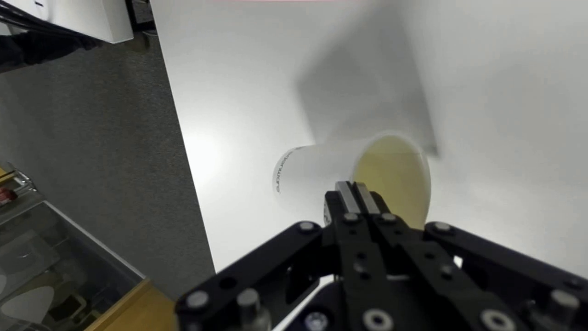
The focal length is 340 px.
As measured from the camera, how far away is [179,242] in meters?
2.008

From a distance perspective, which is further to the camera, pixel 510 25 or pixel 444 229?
pixel 510 25

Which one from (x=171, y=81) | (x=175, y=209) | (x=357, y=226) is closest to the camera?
(x=357, y=226)

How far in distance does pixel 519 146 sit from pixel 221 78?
9.08 inches

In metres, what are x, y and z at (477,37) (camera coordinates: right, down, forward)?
(0.098, -0.069, 0.179)

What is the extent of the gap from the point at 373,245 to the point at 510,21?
0.468ft

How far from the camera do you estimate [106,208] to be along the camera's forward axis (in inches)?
93.33

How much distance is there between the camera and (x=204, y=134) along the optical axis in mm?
353

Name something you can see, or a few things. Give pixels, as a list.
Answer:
- white paper cup (313, 170)

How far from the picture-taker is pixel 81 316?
130.32 inches

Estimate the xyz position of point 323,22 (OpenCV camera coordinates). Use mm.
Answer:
(19, -95, 221)

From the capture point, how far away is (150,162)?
173.9 centimetres

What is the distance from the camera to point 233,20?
0.852 feet

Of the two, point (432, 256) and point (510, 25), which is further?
point (510, 25)

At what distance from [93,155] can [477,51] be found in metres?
2.303

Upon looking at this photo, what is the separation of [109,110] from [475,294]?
1.926 meters

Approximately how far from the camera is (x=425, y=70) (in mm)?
202

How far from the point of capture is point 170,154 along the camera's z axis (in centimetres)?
160.8
